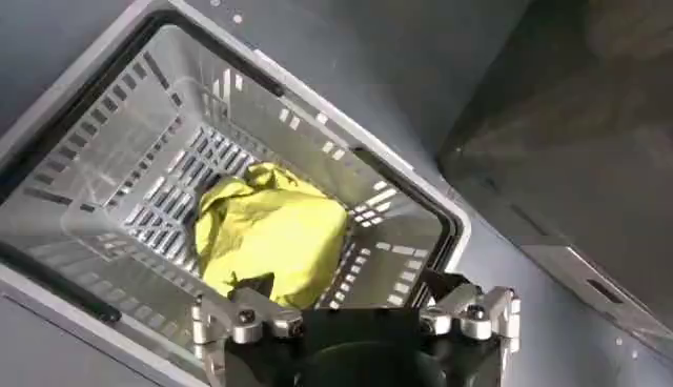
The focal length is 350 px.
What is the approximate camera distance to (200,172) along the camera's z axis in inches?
18.46

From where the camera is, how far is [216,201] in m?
0.438

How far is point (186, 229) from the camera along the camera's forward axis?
0.457 meters

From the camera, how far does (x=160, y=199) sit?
1.481 ft

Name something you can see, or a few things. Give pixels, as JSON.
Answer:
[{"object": "basket", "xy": [62, 179]}]

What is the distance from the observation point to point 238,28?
538mm

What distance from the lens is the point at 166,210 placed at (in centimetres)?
45.2

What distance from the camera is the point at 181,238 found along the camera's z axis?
1.488ft

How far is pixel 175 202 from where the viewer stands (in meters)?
0.456
